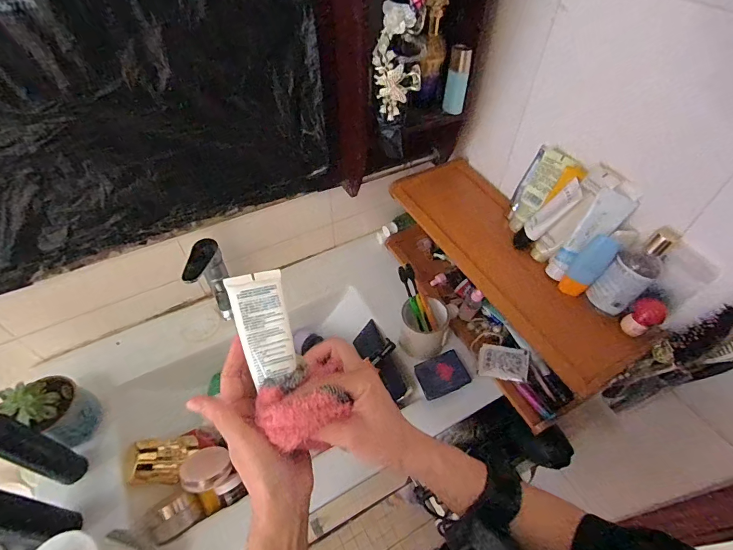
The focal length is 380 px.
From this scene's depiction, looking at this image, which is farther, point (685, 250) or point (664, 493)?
point (664, 493)

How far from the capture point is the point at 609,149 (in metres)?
0.59

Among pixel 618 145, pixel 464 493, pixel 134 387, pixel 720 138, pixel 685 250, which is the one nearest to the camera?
pixel 464 493

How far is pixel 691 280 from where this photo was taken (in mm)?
504

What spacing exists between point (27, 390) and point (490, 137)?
85.8cm

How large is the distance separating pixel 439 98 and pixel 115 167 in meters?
0.52

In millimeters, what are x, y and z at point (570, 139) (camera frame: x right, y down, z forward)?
(332, -219, 621)

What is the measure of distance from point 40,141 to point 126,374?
0.40 metres

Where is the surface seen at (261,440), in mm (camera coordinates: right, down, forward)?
(-85, 135, 311)

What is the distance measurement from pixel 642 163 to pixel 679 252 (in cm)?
14.4

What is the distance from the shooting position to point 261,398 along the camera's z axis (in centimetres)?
32.2

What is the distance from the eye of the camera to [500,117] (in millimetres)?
688

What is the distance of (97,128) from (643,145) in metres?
0.74

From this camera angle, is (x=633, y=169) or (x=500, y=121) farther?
(x=500, y=121)

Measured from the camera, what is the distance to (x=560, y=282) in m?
0.60

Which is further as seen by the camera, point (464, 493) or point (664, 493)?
point (664, 493)

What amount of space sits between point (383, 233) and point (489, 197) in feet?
0.81

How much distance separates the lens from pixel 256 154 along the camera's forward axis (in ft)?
2.06

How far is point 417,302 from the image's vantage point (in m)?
0.69

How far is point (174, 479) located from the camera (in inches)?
23.71

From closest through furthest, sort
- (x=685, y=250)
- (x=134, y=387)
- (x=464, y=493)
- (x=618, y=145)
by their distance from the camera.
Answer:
(x=464, y=493) → (x=685, y=250) → (x=618, y=145) → (x=134, y=387)

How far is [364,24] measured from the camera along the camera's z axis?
530 mm

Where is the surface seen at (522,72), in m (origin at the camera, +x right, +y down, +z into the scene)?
(0.250, -0.325, 0.615)
